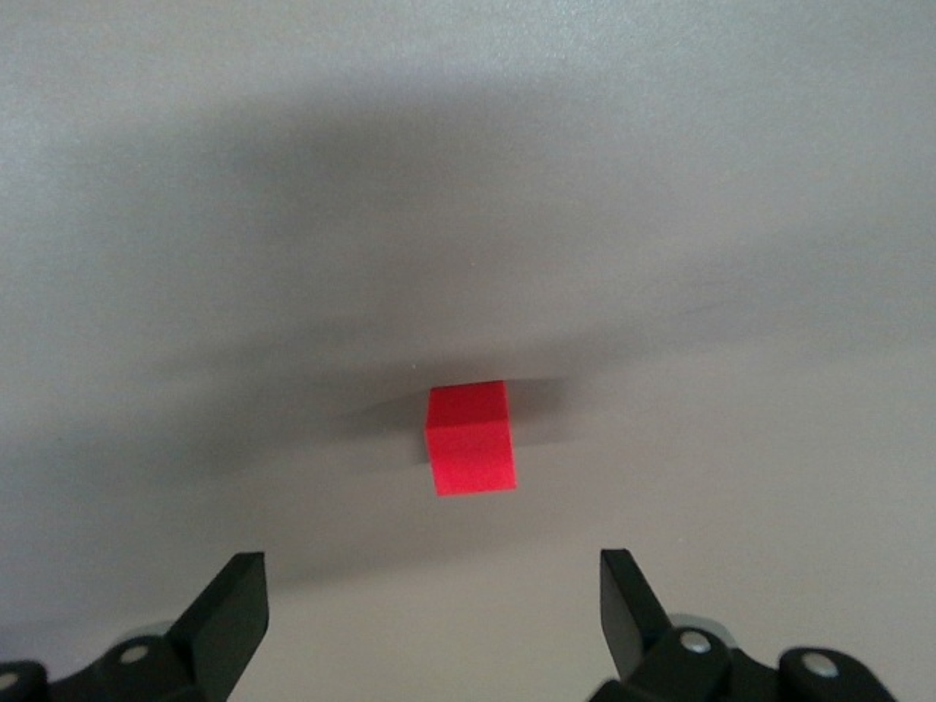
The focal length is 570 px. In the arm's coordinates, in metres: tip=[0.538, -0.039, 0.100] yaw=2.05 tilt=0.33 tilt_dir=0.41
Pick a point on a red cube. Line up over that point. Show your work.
Red cube: pixel (473, 440)
Spot straight below the gripper: (448, 408)
Offset right in the image ~ 0.011 m
Offset up in the image ~ -0.010 m
Image right, in the arm's axes = (cos(yaw), sin(yaw)) = (cos(2.05), sin(2.05)) = (-0.461, 0.887)
Image up, in the arm's axes = (-sin(yaw), cos(yaw)) = (-0.887, -0.461)
Move = offset right * image right + offset up * image up = 0.011 * (-0.461, 0.887) + (-0.010) * (-0.887, -0.461) = (0.004, 0.014) m
Goal = tip + move = (0.538, -0.039) + (0.004, 0.014) = (0.542, -0.025) m
Length of the move = sqrt(0.004**2 + 0.014**2) = 0.015 m
Lined up before the move (within 0.02 m)? 0.015 < 0.02, so yes
